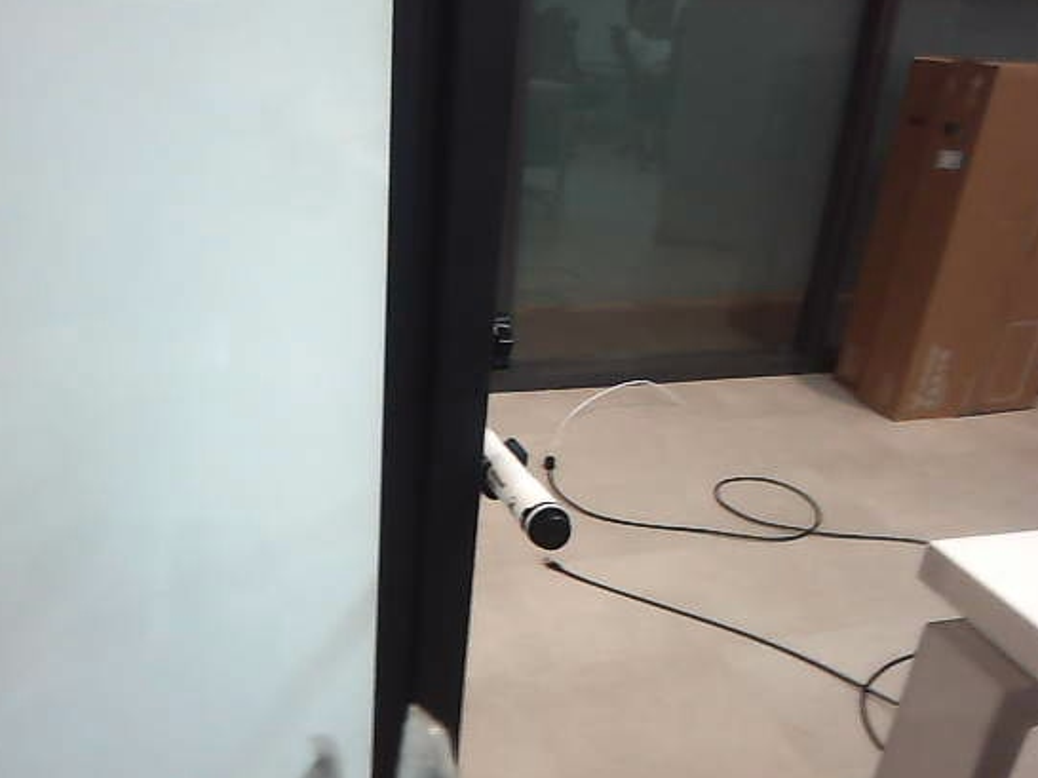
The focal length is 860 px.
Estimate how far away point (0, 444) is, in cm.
28.5
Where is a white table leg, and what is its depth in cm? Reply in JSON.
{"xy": [947, 740], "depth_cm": 47.0}
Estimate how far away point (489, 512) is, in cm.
198.4
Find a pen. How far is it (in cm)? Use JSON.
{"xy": [519, 493], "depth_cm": 30.2}
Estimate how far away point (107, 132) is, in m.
0.26
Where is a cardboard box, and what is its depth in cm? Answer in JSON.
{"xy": [951, 225], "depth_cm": 236.6}
